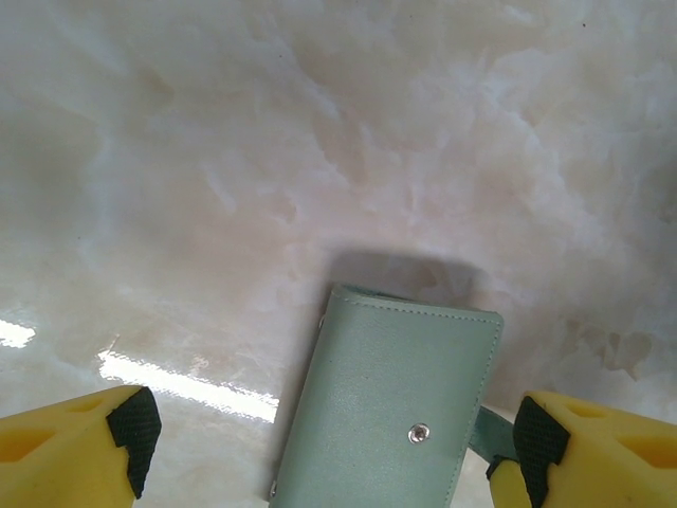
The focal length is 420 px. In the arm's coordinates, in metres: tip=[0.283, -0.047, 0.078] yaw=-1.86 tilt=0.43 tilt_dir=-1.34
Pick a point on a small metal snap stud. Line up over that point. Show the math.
Small metal snap stud: pixel (419, 433)
Spot straight below the gripper: (267, 308)
Gap right in the picture ~ 0.054 m
Gap up in the picture ~ -0.052 m
Picture right, in the arm's axes = (cos(yaw), sin(yaw)) = (cos(-1.86), sin(-1.86)) = (-0.285, -0.958)
Picture up, in the arm's axes = (-sin(yaw), cos(yaw)) = (0.958, -0.285)
Move = gap right * picture right + gap up * picture up = 0.054 * (-0.285, -0.958) + (-0.052) * (0.958, -0.285) = (-0.065, -0.037) m
Goal = tip + move = (0.283, -0.047) + (-0.065, -0.037) = (0.218, -0.084) m
Distance to move = sqrt((-0.065)**2 + (-0.037)**2) = 0.075 m
Already lined up (within 0.02 m)? 0.075 >= 0.02, so no
